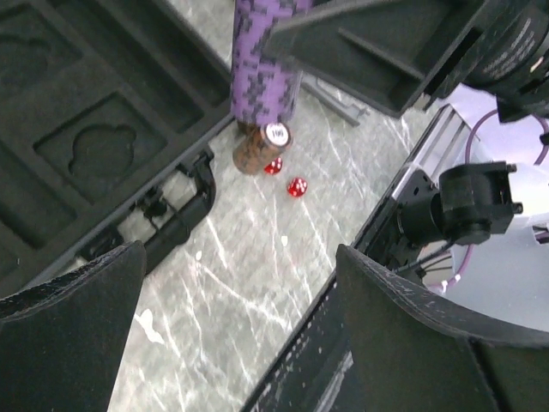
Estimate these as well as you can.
Out of the surface at (x=425, y=321) and the surface at (x=314, y=208), the one further from the camera is the surface at (x=314, y=208).
The surface at (x=311, y=261) appears at a camera distance of 45 cm.
The estimated depth of the surface at (x=373, y=330) from the camera is 10 cm.
